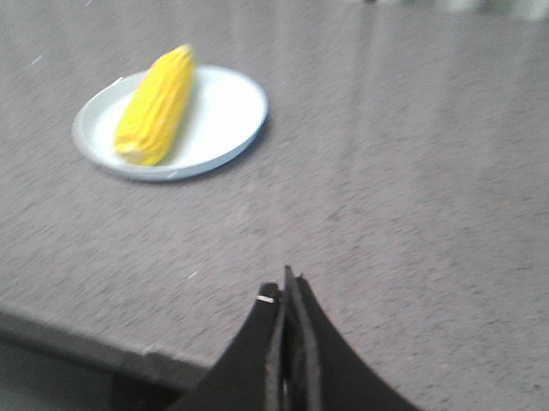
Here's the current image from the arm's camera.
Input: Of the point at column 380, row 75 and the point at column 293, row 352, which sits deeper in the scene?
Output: The point at column 380, row 75.
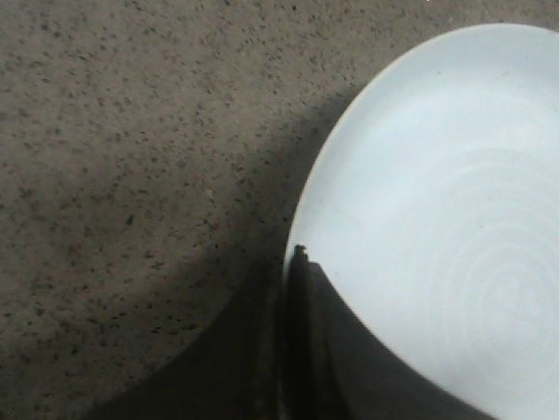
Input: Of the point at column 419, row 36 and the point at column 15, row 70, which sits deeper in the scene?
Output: The point at column 419, row 36.
